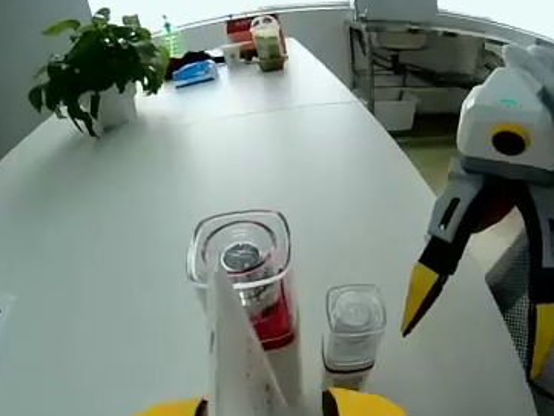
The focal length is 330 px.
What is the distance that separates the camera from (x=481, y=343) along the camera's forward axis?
0.750ft

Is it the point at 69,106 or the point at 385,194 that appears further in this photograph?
the point at 69,106

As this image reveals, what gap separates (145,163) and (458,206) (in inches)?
20.46

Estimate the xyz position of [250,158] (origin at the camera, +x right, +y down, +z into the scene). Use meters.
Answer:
(-0.041, -0.079, 0.514)

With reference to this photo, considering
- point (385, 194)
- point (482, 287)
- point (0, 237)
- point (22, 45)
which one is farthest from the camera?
point (22, 45)

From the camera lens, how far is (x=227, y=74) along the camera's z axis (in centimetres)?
102.7

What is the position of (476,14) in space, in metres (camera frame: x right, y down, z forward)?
(1.628, -1.596, 1.885)

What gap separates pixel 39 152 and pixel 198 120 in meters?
0.547

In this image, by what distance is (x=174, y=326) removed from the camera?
10.97 inches

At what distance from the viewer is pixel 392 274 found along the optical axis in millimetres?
304

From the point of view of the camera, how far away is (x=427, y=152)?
1.995 meters

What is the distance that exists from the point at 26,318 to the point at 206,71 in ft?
2.970

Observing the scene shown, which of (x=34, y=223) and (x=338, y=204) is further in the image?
(x=34, y=223)

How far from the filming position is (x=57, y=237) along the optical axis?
1.366 feet

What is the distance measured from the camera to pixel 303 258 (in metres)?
0.333

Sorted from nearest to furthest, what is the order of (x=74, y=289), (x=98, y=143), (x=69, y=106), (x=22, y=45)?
(x=74, y=289), (x=69, y=106), (x=98, y=143), (x=22, y=45)

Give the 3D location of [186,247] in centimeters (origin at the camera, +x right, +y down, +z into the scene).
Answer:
(-10.5, 4.5, 36.4)

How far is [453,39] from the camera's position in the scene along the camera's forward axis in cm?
179.3

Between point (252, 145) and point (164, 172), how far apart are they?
157mm

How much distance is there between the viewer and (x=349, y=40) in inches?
77.85

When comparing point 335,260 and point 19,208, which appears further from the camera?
point 19,208

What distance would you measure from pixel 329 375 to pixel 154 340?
184mm

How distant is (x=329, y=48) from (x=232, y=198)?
77.13 inches
